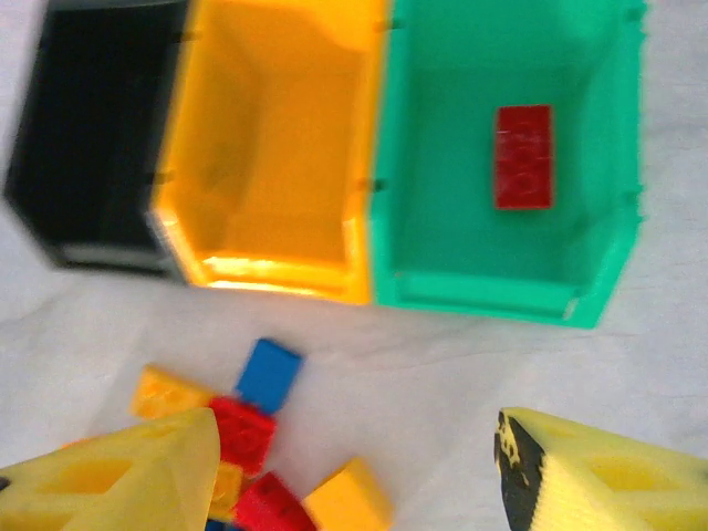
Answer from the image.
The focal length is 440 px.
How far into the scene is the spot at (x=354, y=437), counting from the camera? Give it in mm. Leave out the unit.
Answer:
277
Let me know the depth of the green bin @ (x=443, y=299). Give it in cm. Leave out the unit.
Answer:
24.2
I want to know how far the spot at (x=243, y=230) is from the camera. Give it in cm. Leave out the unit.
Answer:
31.2
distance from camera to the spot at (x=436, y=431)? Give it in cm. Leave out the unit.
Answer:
26.7
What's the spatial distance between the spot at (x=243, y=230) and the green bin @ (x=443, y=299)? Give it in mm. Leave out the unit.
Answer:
152
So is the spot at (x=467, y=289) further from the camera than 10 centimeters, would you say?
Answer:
Yes.
